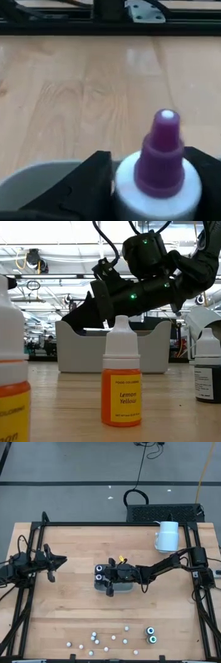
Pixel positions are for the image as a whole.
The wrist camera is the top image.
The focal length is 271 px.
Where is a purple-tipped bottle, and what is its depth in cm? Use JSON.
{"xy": [158, 178], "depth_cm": 7.8}
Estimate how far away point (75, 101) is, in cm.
27.9
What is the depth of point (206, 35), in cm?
41.7
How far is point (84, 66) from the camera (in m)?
0.337
